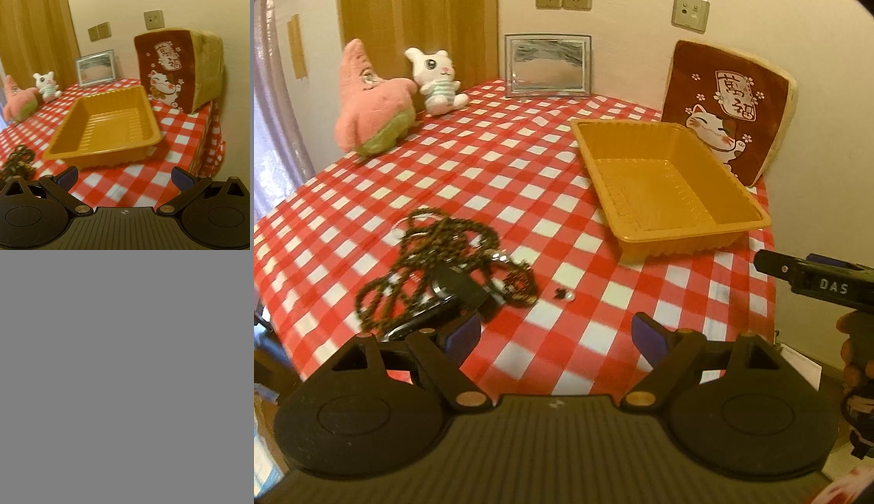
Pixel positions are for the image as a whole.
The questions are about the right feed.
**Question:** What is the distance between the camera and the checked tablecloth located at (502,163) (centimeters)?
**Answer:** 45.4

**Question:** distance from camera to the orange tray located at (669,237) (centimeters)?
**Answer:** 26.8

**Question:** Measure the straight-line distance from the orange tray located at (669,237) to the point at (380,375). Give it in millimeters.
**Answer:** 263

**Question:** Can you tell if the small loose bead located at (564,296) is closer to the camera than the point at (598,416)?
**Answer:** no

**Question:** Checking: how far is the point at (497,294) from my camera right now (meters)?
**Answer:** 0.278

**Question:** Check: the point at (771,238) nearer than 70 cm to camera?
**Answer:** yes

